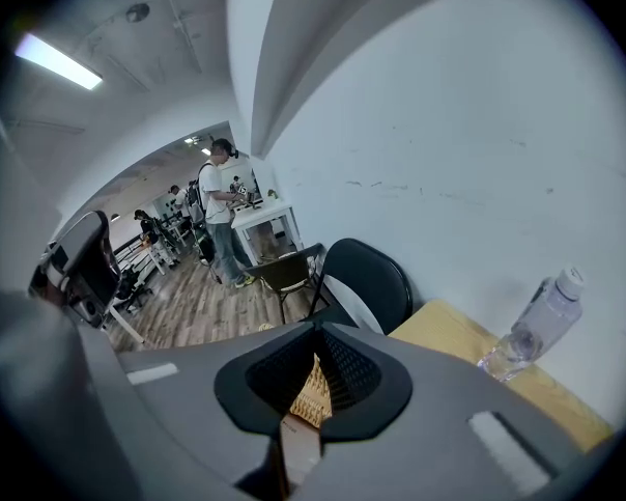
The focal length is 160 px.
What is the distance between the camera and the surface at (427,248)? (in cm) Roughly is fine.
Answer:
Maybe 30 cm.
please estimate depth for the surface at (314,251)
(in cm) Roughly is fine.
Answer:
Approximately 93 cm.
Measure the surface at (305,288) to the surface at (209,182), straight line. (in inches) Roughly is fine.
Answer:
Estimated: 54 in.
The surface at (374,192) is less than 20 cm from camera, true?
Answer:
no
